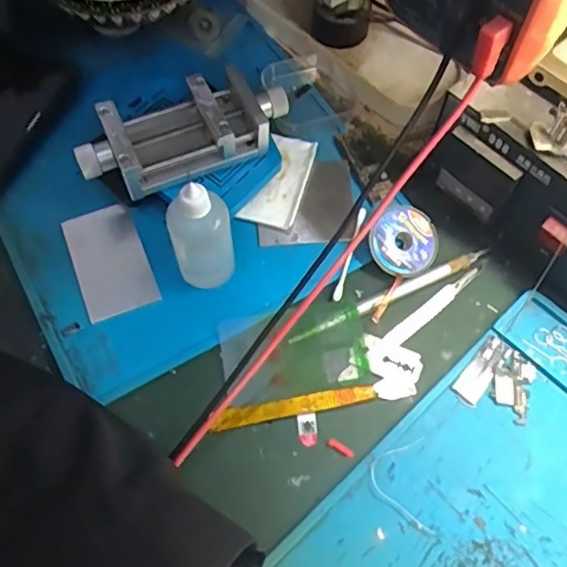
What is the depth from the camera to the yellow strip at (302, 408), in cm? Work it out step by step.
Opposite edges: (215, 422), (374, 389)
Actual span across the view ≈ 9.3 cm
Apparent span = sqrt((374 - 215)^2 + (422 - 389)^2) = 162 px
Focal length ≈ 570 px
Depth = focal length * actual span / apparent span = 570 * 9.3 / 162 = 32.7 cm
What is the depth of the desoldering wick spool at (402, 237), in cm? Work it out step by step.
Opposite edges: (402, 204), (403, 278)
Actual span across the view ≈ 4.7 cm
Apparent span = sqrt((403 - 402)^2 + (278 - 204)^2) = 74 px
Depth = focal length * actual span / apparent span = 570 * 4.7 / 74 = 36.2 cm
